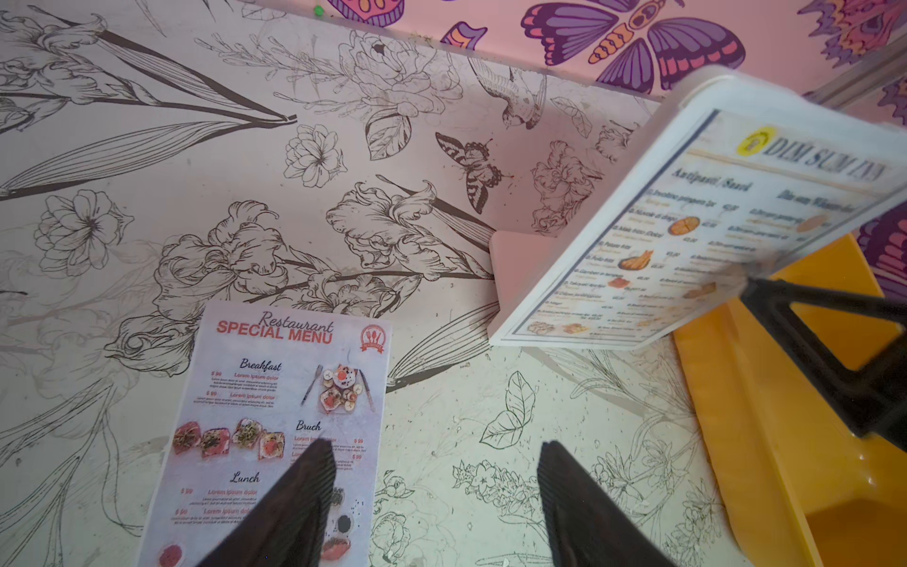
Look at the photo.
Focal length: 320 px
TCP correction for the menu holder @ (748, 176): Right 15.0 centimetres, up 6.0 centimetres.
the pale Special Menu @ (288, 371) side relative to gripper (left/right): Left.
camera-to-pale Special Menu @ (288, 371) distance: 23.9 centimetres.
the menu holder @ (748, 176) forward offset from the fingertips along the gripper's axis: 9.5 centimetres.
